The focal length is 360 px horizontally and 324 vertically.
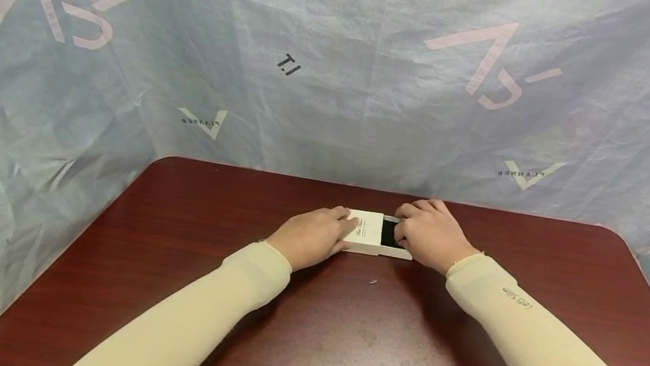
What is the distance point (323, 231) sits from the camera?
1.824 feet

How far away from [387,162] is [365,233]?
151mm

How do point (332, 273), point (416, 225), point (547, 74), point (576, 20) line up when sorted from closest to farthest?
point (576, 20) → point (547, 74) → point (416, 225) → point (332, 273)

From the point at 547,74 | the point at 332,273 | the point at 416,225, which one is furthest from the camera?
the point at 332,273

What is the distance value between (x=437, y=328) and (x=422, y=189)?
0.954 ft

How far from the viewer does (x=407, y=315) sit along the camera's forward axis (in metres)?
0.572

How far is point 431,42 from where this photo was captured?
1.462ft

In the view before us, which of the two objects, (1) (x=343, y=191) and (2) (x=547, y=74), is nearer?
(2) (x=547, y=74)

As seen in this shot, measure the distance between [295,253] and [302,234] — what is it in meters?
0.034

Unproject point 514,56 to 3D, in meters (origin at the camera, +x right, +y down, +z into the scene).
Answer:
(0.245, -0.181, 0.425)

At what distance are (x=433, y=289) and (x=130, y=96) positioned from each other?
64.3 cm

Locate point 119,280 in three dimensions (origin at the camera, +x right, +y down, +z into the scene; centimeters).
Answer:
(-31.1, 16.2, 60.9)

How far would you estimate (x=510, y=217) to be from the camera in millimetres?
750

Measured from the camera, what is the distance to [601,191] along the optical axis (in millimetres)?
641

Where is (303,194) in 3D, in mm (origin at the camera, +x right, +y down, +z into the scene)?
(-44, 26, 769)

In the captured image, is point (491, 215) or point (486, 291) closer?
point (486, 291)

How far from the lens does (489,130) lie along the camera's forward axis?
0.557 m

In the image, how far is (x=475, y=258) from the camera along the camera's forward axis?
48.0cm

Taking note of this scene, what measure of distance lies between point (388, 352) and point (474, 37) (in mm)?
494

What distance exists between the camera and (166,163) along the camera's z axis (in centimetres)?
81.3

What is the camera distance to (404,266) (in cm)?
64.2

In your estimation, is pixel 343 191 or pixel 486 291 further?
pixel 343 191

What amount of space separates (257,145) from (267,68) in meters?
0.222
